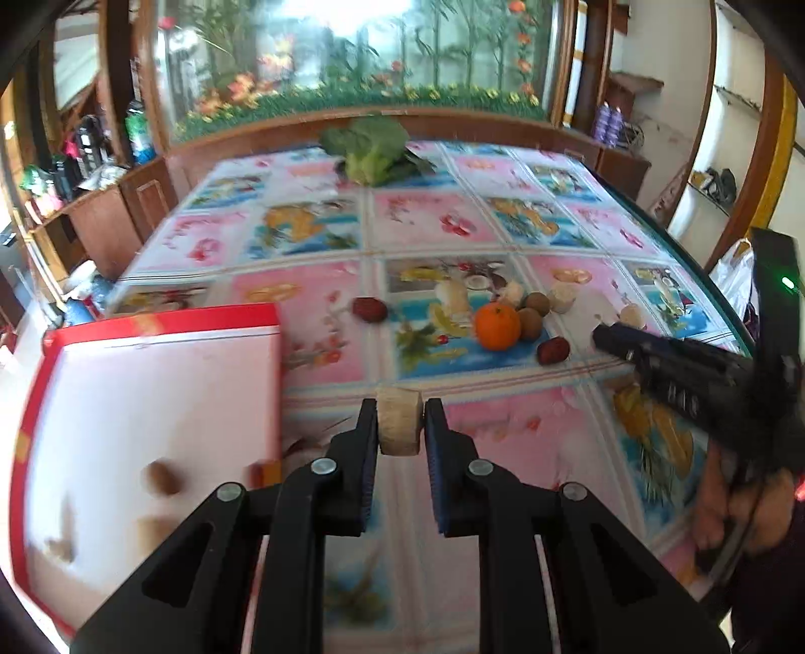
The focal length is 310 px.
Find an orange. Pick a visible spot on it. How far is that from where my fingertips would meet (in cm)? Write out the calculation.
Where the fingertips would meet: pixel (398, 412), depth: about 13.1 cm
Orange: pixel (496, 321), depth: about 19.5 cm
Ahead = object depth - fingertip depth = 19.5 - 13.1 = 6.4 cm
Right of the fingertips: about 6.3 cm
Down from the fingertips: about -4.1 cm
Total distance = sqrt(ahead^2 + right^2 + down^2) = sqrt(6.4^2 + 6.3^2 + (-4.1)^2) = 9.9 cm
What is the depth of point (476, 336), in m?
0.206
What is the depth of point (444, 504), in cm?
6.7
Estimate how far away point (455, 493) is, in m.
0.069
